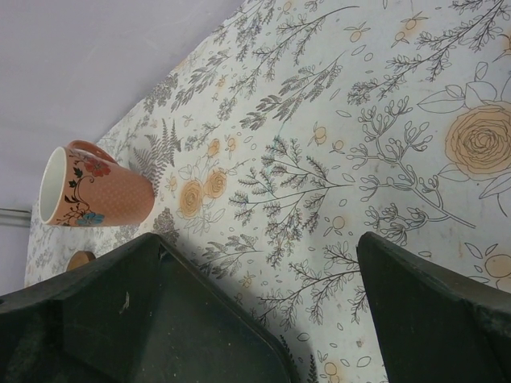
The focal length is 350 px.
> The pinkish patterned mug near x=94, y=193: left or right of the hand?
Left
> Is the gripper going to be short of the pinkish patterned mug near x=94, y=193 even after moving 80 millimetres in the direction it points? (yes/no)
Yes
